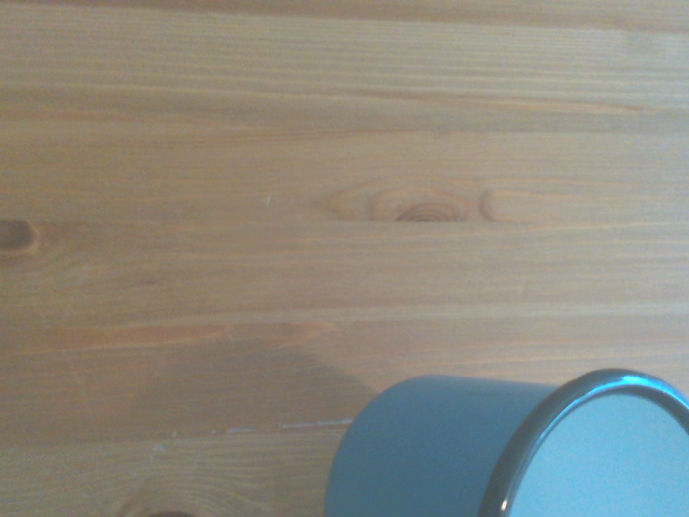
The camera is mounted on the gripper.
Depth-wise, of point 480,346 and point 678,141, the nearer is point 480,346.
The range from the camera to point 674,115 is 35.1 cm.
The camera's distance to point 86,209 comes out to 28.0 cm.
Point 62,354 appears at a camera distance of 26.3 cm.
From the viewpoint of this photo, point 293,346 is 28.1 cm away.
Point 333,434 appears at a camera distance of 27.5 cm.
The segment joining point 674,115 and point 333,434 has a length of 24.7 cm.
